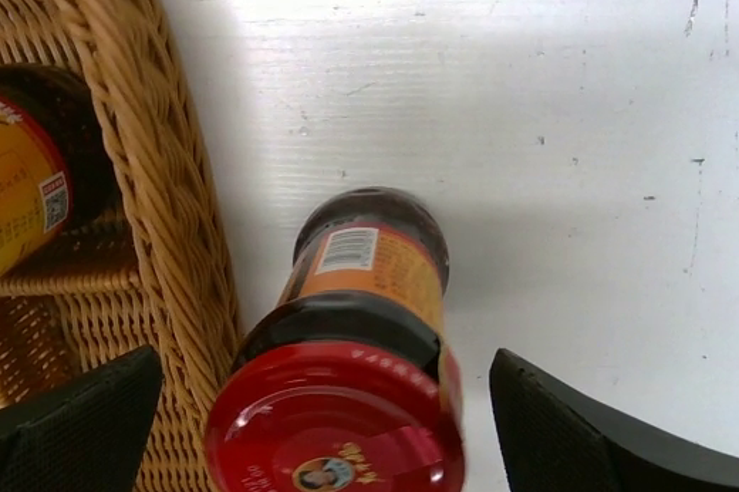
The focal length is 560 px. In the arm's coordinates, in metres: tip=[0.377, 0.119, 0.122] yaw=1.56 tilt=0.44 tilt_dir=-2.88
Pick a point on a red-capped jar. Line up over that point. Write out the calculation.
Red-capped jar: pixel (333, 440)
Going straight down, the gripper lands at: (323, 360)
Gap right in the image ≈ 0.006 m
Gap up in the image ≈ -0.008 m
Image right, in the arm's axes = (cos(yaw), sin(yaw)) = (cos(1.56), sin(1.56)) = (0.011, 1.000)
Image up, in the arm's axes = (-sin(yaw), cos(yaw)) = (-1.000, 0.011)
Move = gap right * image right + gap up * image up = 0.006 * (0.011, 1.000) + (-0.008) * (-1.000, 0.011) = (0.008, 0.006) m
Target = tip + move = (0.377, 0.119) + (0.008, 0.006) = (0.385, 0.125) m
Distance to move = sqrt(0.008^2 + 0.006^2) = 0.010 m
Lined up before moving (within 0.02 m)? 0.010 < 0.02, so yes
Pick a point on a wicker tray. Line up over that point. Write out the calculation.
Wicker tray: pixel (127, 282)
Going straight down, the gripper lands at: (323, 360)
Gap right in the image ≈ -0.082 m
Gap up in the image ≈ -0.006 m, ignoring height (the point only appears above the landing spot because of the viewpoint)
Image right, in the arm's axes = (cos(yaw), sin(yaw)) = (cos(1.56), sin(1.56)) = (0.011, 1.000)
Image up, in the arm's axes = (-sin(yaw), cos(yaw)) = (-1.000, 0.011)
Move = gap right * image right + gap up * image up = -0.082 * (0.011, 1.000) + (-0.006) * (-1.000, 0.011) = (0.005, -0.082) m
Target = tip + move = (0.377, 0.119) + (0.005, -0.082) = (0.382, 0.037) m
Distance to move = sqrt(0.005^2 + (-0.082)^2) = 0.082 m
Lined up before moving (within 0.02 m)? 0.082 >= 0.02, so no
